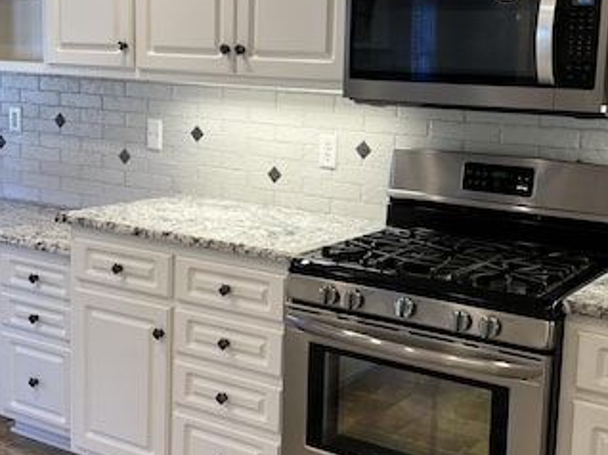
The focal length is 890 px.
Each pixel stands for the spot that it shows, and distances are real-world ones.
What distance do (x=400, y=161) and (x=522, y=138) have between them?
397 millimetres

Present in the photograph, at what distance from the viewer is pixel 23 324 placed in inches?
132

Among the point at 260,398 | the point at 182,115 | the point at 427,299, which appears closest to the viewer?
the point at 427,299

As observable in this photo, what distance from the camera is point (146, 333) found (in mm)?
2898

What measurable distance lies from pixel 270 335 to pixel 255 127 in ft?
3.05

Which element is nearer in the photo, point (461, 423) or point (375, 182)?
point (461, 423)

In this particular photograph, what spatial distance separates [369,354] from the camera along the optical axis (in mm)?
2342

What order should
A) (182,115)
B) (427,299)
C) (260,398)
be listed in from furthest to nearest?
(182,115)
(260,398)
(427,299)

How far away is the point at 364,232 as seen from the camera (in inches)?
113

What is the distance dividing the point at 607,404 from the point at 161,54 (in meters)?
1.84

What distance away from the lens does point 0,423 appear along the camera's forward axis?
12.0 feet

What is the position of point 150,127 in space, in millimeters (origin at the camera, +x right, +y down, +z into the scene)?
(-608, -399, 3544)

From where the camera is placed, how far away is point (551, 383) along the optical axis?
212 cm

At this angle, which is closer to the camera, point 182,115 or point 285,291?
point 285,291

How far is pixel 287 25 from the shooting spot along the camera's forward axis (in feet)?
9.02

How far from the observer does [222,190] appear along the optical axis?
11.1 feet

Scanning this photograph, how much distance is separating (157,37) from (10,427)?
66.3 inches

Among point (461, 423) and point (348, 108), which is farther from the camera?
point (348, 108)

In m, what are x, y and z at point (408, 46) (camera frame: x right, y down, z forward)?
(0.29, -0.51, 2.49)

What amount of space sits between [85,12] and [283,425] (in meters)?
1.65

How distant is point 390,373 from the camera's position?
92.3 inches

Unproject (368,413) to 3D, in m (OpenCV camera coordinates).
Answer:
(0.17, 0.50, 2.42)

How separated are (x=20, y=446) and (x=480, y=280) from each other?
6.83ft
